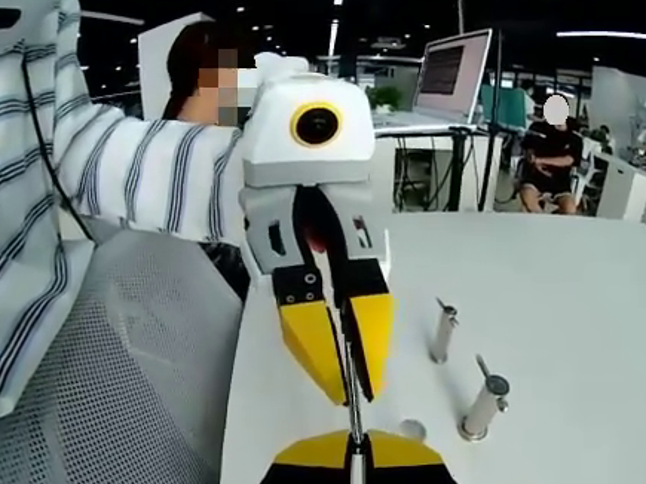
1. If you measured from the camera, would pixel 161,247 or pixel 505,156 be closer?
pixel 161,247
2. Pixel 300,337 or pixel 357,281, which one's closer?
Pixel 300,337, by the look of it.
3. please estimate depth for pixel 334,67
[inches]
Close to 177.8 inches.
4. Guess how far pixel 472,423 is from the lens. [inches]
7.5 inches or so.
5. What's the range from the camera to pixel 132,171 (inches)?
Somewhere near 10.2 inches.
6. Tell me the distance between pixel 505,156 and pixel 161,247. [inches]
It's about 110.8 inches.
